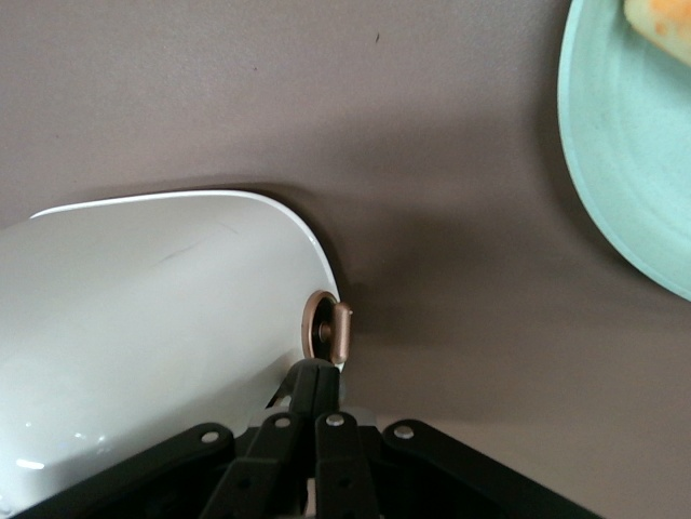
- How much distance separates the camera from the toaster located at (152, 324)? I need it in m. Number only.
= 0.129
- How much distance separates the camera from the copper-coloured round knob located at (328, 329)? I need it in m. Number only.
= 0.201
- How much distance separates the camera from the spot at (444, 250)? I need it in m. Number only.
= 0.211
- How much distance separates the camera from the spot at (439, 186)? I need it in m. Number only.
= 0.197
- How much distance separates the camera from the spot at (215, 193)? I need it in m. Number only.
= 0.213
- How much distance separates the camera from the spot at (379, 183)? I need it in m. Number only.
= 0.205
